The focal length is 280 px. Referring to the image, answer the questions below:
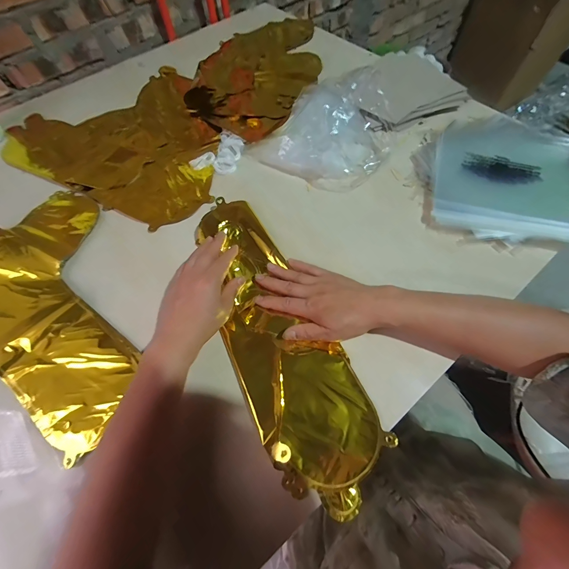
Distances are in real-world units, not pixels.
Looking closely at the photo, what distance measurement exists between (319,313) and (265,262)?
11.8cm

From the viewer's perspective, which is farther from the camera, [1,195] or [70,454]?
[1,195]

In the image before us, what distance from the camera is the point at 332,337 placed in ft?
1.14

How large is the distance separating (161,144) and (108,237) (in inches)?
9.29

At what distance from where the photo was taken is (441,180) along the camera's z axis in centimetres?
46.5

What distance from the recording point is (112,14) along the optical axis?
71.8 centimetres

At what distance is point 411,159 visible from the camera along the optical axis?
0.51 meters

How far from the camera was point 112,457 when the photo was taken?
267 millimetres

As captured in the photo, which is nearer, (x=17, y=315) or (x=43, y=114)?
(x=17, y=315)

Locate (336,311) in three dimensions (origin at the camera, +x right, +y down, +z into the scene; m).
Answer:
(0.065, 0.033, 0.347)

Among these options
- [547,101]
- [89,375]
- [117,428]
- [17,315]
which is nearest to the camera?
[117,428]

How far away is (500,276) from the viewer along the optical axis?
0.39 m

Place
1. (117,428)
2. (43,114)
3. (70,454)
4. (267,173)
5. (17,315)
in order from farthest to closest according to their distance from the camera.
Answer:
(43,114)
(267,173)
(17,315)
(70,454)
(117,428)

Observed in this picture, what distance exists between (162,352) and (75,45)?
88.7 cm

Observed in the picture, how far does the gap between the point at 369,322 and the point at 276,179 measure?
311 mm

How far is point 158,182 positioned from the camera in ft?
1.69

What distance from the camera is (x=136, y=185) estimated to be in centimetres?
51.8

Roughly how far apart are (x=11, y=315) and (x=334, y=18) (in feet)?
4.73

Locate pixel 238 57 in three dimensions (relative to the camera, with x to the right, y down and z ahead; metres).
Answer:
(-0.114, -0.567, 0.702)

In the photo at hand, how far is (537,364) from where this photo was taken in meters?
0.30

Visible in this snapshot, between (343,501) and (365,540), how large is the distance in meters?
0.04

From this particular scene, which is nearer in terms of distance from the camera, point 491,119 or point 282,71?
point 491,119

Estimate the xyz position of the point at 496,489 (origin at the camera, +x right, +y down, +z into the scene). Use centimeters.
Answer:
(20.2, 19.5, 26.7)
